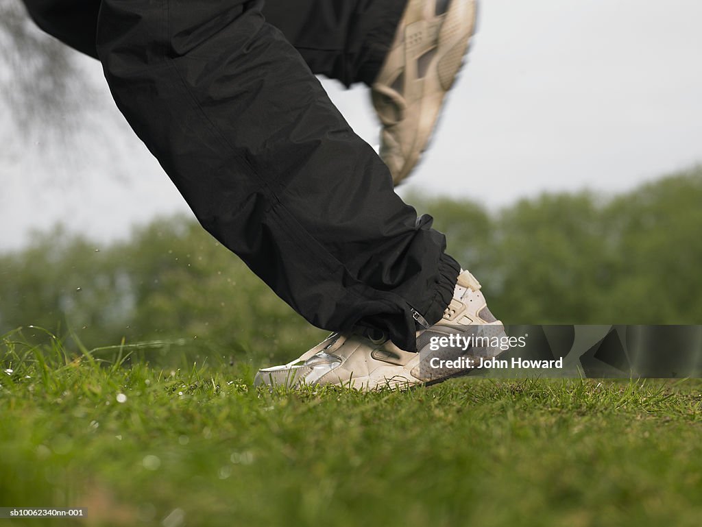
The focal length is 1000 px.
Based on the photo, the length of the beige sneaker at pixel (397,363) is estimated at 28.5 centimeters.
